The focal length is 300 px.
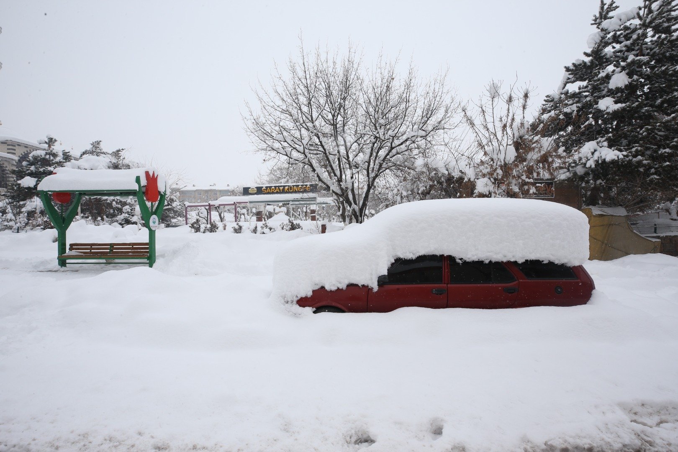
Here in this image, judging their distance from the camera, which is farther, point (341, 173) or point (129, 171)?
point (341, 173)

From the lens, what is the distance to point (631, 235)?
31.9 ft

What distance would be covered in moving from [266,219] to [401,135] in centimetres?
1385

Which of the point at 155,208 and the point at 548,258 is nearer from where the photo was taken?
the point at 548,258

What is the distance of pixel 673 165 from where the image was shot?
10.0 m

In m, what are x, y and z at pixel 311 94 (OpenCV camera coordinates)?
(-1.17, -5.62, 12.77)

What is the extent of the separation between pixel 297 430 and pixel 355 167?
12.1m

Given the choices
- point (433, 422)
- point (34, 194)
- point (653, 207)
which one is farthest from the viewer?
point (34, 194)

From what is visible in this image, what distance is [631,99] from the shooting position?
12.0 metres

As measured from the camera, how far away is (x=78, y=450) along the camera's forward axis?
2.21 m

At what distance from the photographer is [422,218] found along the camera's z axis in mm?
4012

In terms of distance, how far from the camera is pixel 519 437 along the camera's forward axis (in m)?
2.29

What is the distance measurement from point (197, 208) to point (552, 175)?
28009 millimetres

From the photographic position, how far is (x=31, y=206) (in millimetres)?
21219

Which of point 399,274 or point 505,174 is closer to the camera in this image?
point 399,274

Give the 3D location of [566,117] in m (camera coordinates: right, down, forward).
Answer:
(10.05, -4.79, 13.20)

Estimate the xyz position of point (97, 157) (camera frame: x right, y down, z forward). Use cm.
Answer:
(-2092, -597, 2586)

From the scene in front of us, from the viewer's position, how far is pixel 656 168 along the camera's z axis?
1028 cm

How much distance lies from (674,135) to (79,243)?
2053cm

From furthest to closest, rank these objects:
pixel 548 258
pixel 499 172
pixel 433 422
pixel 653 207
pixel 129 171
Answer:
pixel 653 207 → pixel 499 172 → pixel 129 171 → pixel 548 258 → pixel 433 422

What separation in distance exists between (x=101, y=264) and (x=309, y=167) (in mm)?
9022

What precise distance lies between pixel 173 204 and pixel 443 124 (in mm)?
25785

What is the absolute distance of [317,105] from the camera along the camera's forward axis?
42.0 feet
